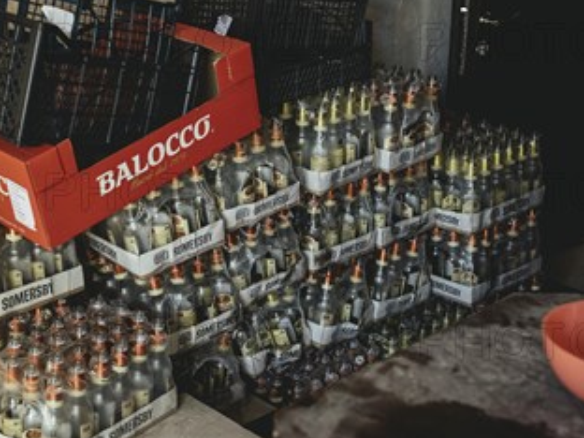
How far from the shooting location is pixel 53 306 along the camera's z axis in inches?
126

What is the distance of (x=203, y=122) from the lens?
9.62ft

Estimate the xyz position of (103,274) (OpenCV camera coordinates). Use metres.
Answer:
(-0.63, 0.18, 3.30)

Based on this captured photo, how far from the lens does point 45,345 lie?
111 inches

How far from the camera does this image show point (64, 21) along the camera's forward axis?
278cm

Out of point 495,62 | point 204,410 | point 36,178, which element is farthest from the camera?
point 495,62

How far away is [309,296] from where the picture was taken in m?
3.55

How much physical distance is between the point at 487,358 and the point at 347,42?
1927 mm

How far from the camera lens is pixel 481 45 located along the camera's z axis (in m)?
4.66

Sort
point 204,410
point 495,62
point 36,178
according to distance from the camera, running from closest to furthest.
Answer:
point 36,178 < point 204,410 < point 495,62

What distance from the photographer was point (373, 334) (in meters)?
3.79

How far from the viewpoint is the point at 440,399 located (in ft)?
5.65

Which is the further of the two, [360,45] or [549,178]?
[549,178]

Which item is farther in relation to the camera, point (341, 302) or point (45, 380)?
point (341, 302)

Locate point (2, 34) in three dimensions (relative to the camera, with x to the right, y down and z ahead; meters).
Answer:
(-0.82, -0.52, 2.81)

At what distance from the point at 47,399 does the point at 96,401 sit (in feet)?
0.61

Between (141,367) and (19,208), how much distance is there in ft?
2.02

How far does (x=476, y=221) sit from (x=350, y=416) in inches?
81.6

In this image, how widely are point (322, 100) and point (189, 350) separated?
3.15ft

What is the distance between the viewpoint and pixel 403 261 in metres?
3.74

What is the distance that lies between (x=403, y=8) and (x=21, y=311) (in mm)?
2482

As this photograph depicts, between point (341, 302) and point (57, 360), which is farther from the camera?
point (341, 302)

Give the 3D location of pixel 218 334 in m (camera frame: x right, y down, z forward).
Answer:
(-0.24, 0.37, 3.24)
